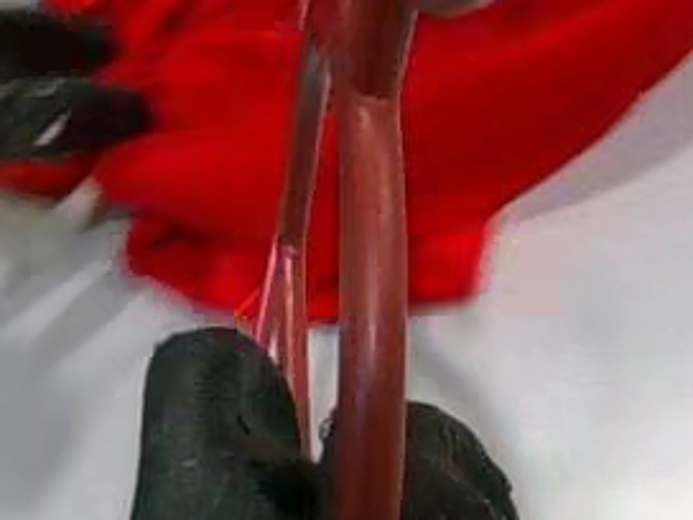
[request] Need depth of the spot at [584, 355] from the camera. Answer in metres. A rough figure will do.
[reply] 0.23 metres
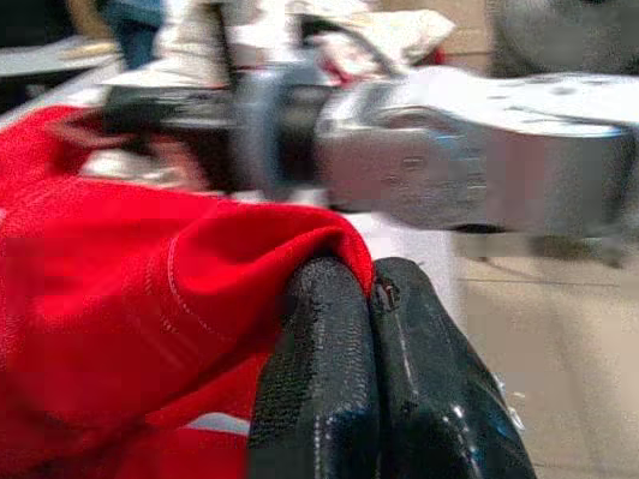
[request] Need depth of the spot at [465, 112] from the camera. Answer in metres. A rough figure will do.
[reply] 0.17 metres
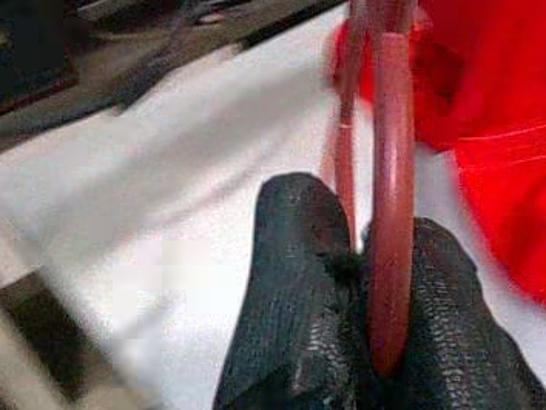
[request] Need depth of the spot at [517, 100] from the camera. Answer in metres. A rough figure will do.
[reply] 0.35 metres
